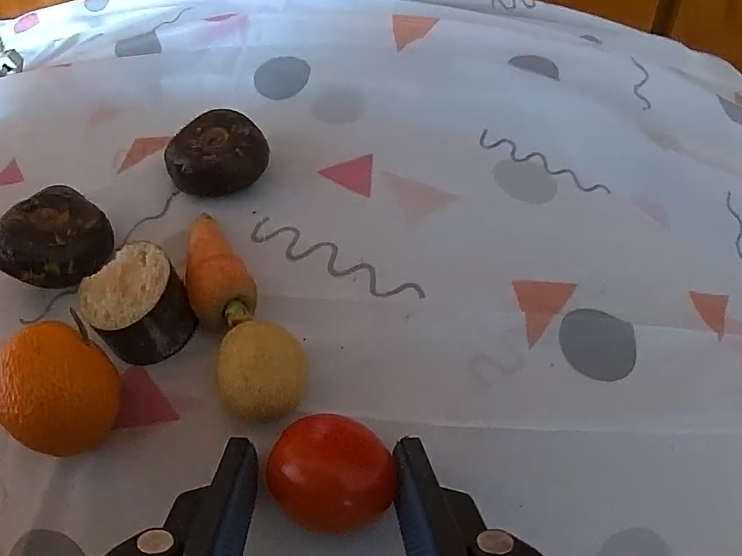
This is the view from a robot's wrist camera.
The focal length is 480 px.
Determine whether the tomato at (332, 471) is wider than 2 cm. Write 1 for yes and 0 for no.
1
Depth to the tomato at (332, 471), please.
10.4 cm.
